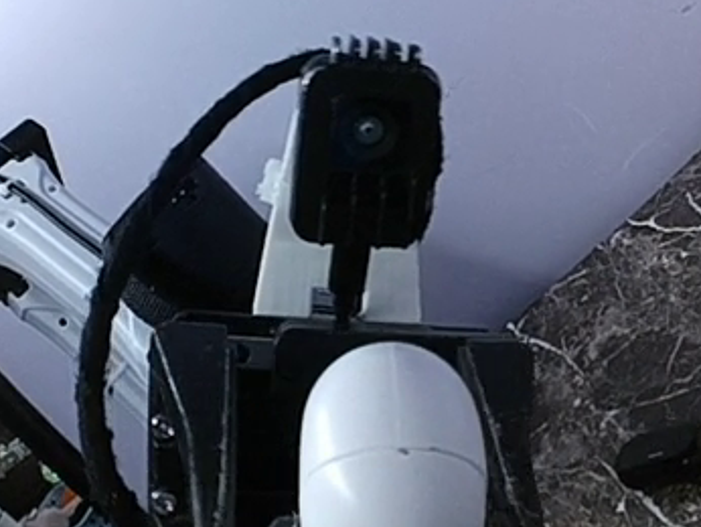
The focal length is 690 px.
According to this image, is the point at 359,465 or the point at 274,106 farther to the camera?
the point at 274,106

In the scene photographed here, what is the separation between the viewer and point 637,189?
0.714m

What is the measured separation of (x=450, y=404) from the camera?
0.084 m

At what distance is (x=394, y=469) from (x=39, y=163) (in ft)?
1.321

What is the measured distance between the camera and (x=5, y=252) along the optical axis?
39.3 cm

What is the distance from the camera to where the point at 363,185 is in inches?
7.15

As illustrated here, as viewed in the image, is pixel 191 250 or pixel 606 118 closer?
pixel 191 250

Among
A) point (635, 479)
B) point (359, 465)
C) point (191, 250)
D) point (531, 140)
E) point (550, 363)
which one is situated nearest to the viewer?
point (359, 465)

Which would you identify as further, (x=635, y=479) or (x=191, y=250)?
(x=635, y=479)

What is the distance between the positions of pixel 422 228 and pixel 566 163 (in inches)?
22.01

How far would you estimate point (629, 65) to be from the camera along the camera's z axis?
683 millimetres

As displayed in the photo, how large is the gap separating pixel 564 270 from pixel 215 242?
539 mm

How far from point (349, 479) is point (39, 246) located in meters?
0.350

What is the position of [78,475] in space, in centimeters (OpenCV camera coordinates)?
(-31.6, 24.9, 74.4)

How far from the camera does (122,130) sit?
0.661m

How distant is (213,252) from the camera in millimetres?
273

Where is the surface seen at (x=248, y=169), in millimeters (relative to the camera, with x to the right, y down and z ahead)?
(-100, -91, 670)

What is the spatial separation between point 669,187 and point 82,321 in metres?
0.556

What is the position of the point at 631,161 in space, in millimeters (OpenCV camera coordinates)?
(305, -108, 707)

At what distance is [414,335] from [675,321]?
0.380m

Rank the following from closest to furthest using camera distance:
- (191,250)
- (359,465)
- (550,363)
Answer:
(359,465), (191,250), (550,363)

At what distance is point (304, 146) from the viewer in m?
0.175

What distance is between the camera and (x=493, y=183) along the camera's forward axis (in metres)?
0.701
